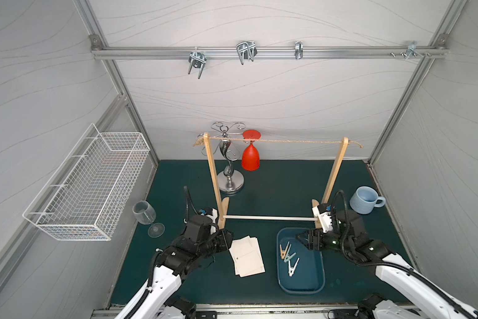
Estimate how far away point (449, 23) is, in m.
0.762
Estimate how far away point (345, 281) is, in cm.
84.2
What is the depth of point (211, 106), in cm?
101.1
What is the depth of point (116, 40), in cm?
81.5
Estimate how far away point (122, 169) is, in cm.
66.2
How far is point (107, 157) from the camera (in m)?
0.799
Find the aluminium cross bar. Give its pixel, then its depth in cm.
(245, 50), 78.5 cm
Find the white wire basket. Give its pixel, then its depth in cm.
(99, 175), 75.1 cm
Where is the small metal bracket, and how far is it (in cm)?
(298, 52), 80.0 cm
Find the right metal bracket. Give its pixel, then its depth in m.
(411, 51), 0.793 m
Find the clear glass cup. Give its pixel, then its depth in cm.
(145, 214), 88.2 cm
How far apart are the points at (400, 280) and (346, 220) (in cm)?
17.4
